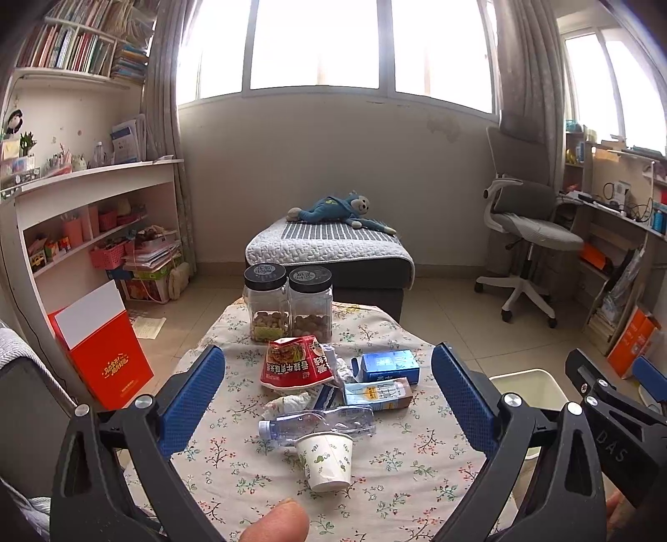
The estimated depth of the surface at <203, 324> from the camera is 104 cm.
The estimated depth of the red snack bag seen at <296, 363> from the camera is 41 cm.
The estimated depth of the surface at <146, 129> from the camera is 97 cm.
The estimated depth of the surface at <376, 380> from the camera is 45 cm.
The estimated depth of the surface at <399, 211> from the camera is 138 cm.
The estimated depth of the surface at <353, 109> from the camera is 115 cm.
